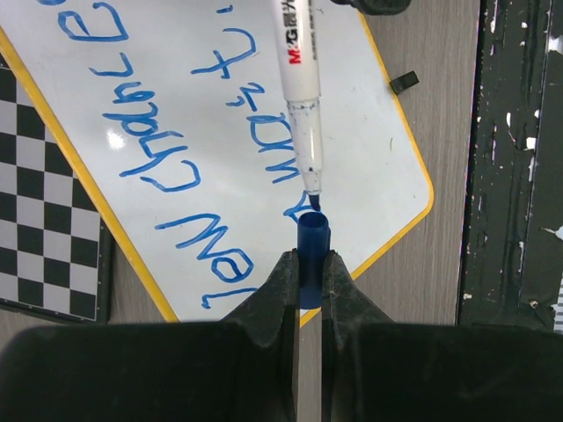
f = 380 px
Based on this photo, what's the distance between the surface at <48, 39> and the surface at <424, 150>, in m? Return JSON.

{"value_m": 0.328}

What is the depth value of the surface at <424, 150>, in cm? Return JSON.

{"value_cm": 39.0}

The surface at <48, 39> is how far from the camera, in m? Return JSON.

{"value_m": 0.216}

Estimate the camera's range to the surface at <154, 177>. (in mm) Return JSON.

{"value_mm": 237}

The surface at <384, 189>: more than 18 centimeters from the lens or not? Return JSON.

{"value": true}

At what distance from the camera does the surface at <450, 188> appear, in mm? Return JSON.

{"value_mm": 393}

